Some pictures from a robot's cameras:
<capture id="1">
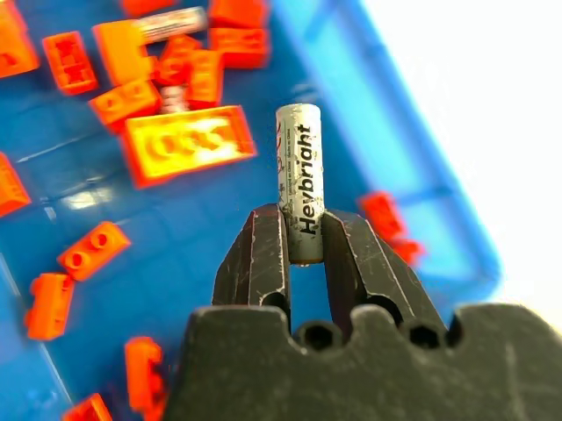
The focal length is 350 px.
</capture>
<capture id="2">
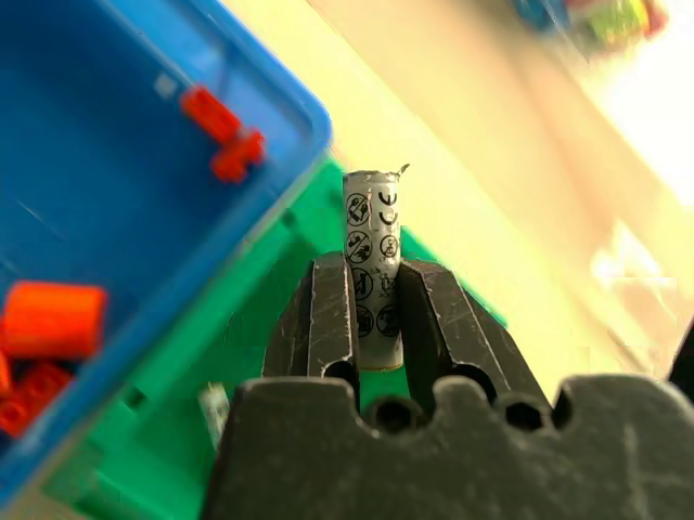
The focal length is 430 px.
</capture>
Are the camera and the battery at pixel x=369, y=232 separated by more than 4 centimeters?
yep
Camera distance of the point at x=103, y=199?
20.5 centimeters
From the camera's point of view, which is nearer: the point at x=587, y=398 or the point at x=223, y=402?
the point at x=587, y=398
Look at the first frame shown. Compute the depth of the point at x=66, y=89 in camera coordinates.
18.3 centimeters
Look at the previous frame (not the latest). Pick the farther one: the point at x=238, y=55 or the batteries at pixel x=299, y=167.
the point at x=238, y=55
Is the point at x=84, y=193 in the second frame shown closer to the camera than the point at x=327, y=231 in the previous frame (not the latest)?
nope
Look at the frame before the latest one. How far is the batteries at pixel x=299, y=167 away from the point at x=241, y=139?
9.8 centimeters
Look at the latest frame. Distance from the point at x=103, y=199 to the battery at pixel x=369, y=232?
16.1 centimeters
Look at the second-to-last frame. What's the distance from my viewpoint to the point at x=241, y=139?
19.7 centimeters
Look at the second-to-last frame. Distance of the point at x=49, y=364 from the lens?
16.0 centimeters
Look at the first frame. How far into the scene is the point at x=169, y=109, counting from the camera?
19.2 centimeters
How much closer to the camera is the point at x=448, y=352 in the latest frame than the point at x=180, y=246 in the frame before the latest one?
12.0 centimeters
